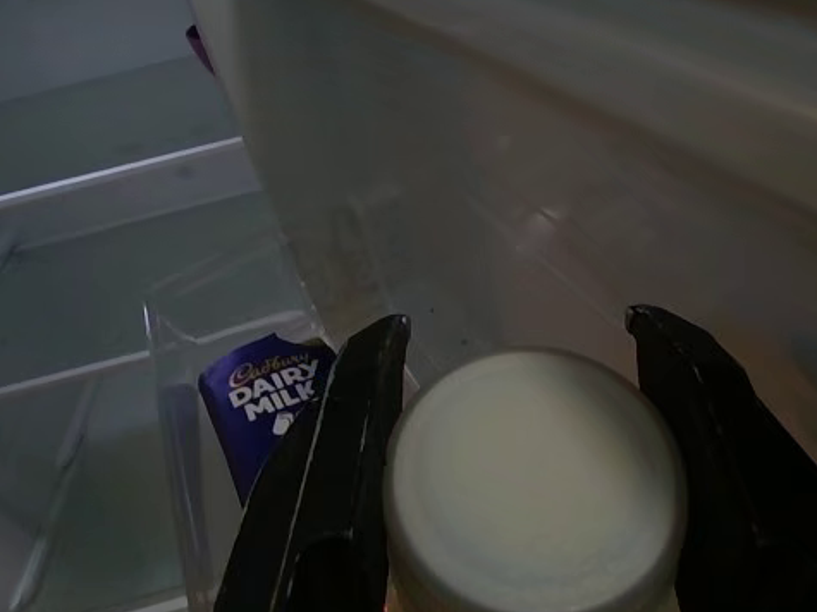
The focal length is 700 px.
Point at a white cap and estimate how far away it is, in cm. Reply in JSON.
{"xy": [534, 485], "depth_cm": 7.8}
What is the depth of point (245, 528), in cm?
6.8
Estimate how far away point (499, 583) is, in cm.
7.1
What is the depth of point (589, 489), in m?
0.077
